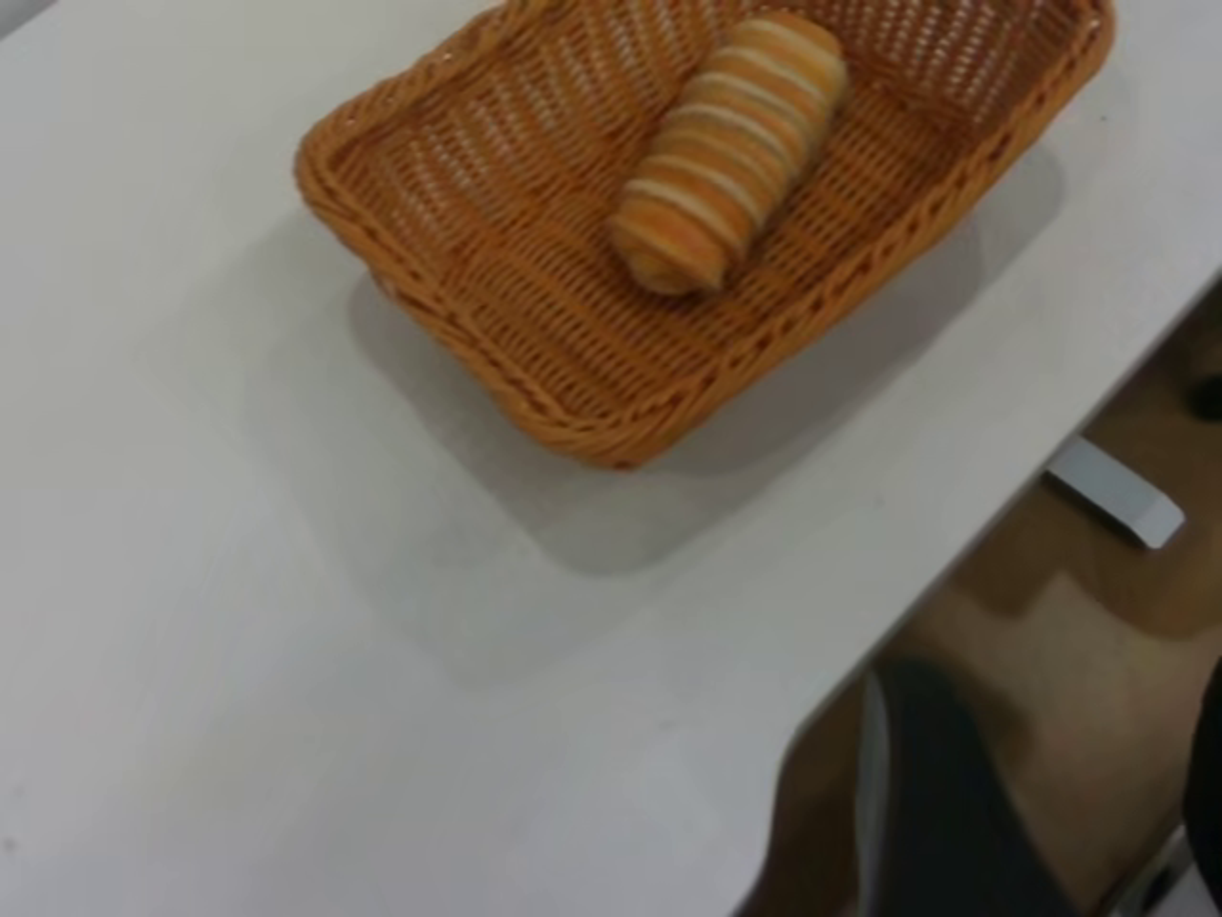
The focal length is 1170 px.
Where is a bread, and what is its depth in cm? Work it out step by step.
Pixel: (745, 128)
Opposite edges: (668, 115), (787, 192)
Size in the image = sqrt((787 - 668)^2 + (192 - 115)^2) = 142 px
True size: about 6.1 cm
Depth = focal length * true size / size in the image = 1170 * 6.1 / 142 = 50.3 cm
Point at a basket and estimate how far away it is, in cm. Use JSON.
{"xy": [472, 172], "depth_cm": 51.5}
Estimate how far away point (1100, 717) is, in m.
1.302
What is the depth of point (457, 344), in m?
0.398
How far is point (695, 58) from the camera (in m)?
0.558
